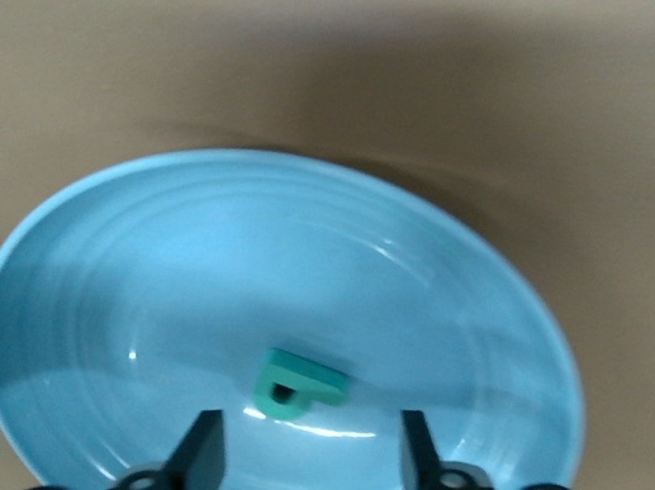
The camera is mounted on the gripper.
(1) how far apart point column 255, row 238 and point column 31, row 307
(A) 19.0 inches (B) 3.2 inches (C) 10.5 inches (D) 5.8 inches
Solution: (B)
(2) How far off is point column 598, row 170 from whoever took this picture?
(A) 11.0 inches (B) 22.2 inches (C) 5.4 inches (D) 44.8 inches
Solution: (C)
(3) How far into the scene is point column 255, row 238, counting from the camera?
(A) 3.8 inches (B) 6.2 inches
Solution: (B)
